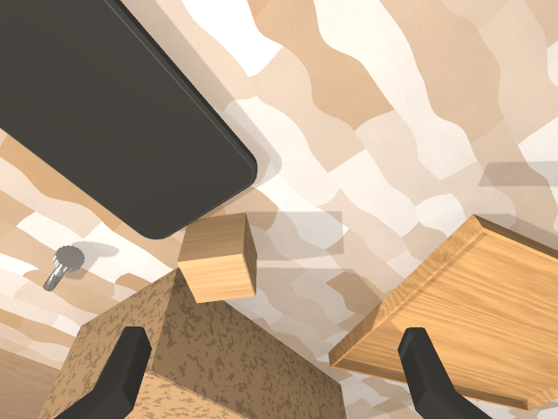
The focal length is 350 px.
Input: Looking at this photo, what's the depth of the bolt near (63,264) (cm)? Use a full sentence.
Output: Seen from the camera, the bolt near (63,264) lies at a depth of 18.1 cm.
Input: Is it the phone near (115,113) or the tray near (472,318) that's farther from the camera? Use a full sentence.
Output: Ranking the phone near (115,113) and the tray near (472,318) by depth, the farther comes out as the tray.
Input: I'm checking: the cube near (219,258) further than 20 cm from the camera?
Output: no
